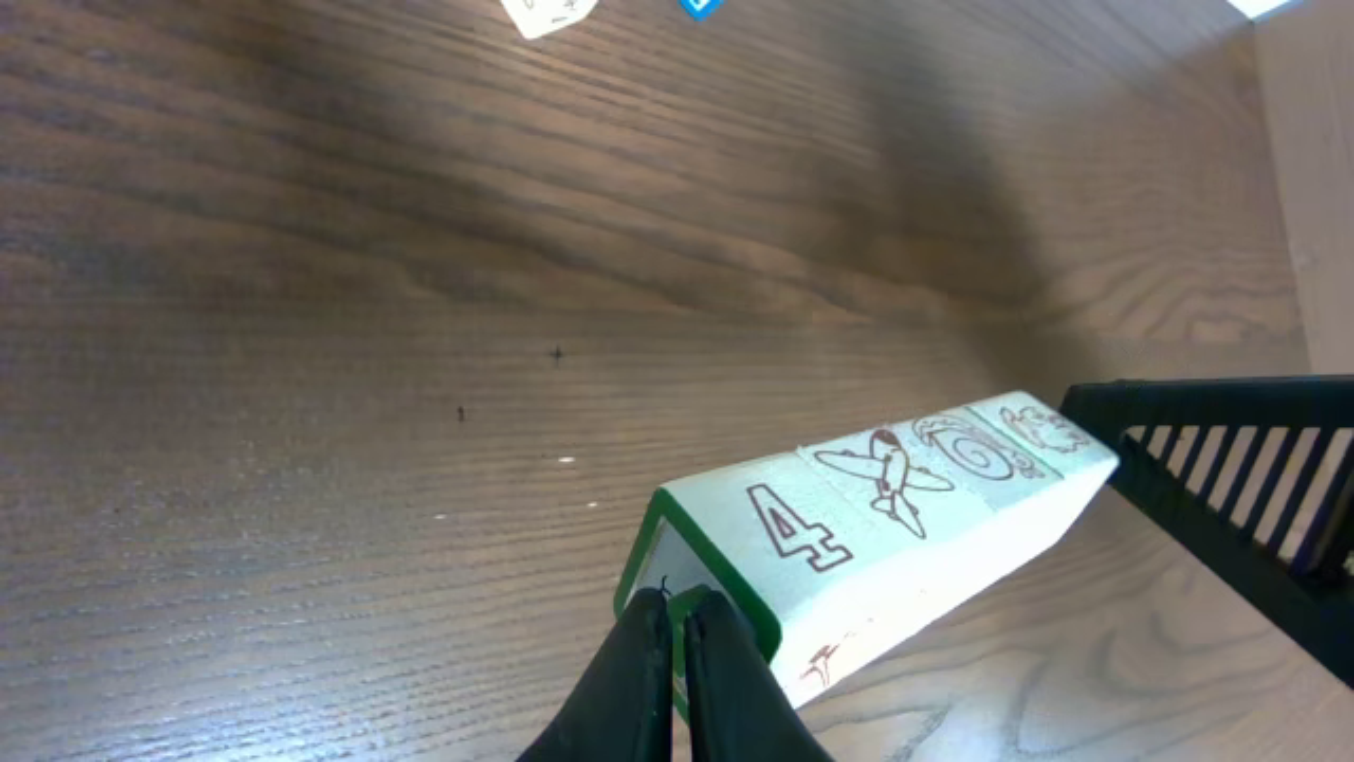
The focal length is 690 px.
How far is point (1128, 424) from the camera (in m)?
0.16
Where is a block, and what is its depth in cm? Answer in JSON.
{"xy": [849, 532], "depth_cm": 10.5}
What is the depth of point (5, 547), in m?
0.15
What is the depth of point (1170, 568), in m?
0.46
